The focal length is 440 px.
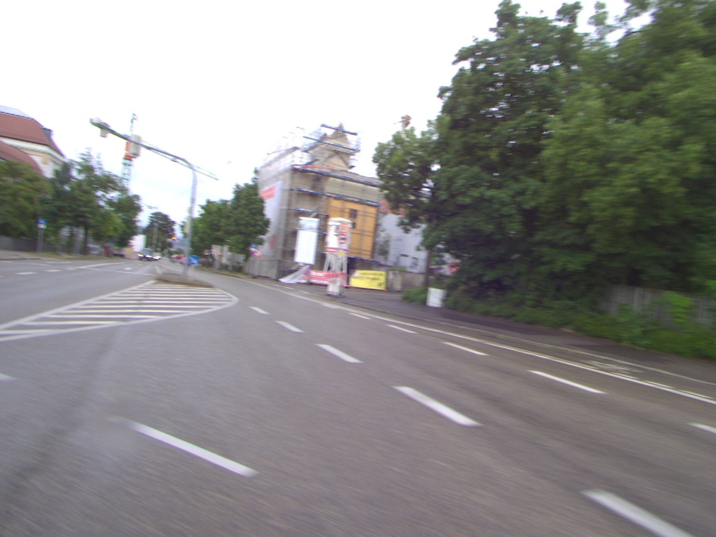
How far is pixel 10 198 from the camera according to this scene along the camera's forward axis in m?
41.2

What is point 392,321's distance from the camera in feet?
52.8

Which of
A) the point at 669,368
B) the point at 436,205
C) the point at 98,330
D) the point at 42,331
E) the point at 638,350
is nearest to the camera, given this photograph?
the point at 42,331

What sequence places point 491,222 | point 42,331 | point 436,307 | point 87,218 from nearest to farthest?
point 42,331
point 491,222
point 436,307
point 87,218

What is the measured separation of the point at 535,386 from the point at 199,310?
8.58 m

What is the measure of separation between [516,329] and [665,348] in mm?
5067

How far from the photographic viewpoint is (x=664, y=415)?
6.50 meters

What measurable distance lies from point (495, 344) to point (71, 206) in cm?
4142

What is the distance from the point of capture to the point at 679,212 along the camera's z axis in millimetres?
13521

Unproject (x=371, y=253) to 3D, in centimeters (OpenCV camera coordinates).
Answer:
(149, -162, 4927)

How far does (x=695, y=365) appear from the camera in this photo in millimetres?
12160

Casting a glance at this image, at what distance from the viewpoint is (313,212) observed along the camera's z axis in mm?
47091

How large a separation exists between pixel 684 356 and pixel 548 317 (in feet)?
18.3

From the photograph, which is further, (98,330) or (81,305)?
(81,305)

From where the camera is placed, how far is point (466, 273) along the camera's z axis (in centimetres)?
2403

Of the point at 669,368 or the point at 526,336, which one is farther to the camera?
the point at 526,336

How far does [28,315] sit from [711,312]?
18.2 meters

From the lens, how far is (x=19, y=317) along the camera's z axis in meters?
7.94

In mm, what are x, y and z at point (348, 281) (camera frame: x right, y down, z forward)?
(-1020, 1357, 48121)

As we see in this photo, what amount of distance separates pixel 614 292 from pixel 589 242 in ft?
7.77

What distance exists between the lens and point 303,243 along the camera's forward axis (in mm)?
43787

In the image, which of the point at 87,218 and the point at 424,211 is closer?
the point at 424,211

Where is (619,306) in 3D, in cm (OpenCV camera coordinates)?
(1053, 145, 1723)
